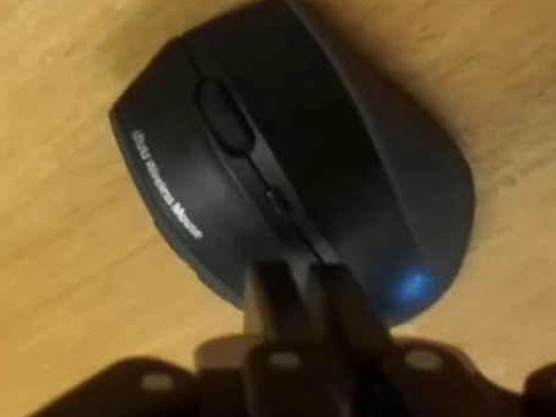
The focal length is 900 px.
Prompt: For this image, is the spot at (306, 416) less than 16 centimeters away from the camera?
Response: Yes

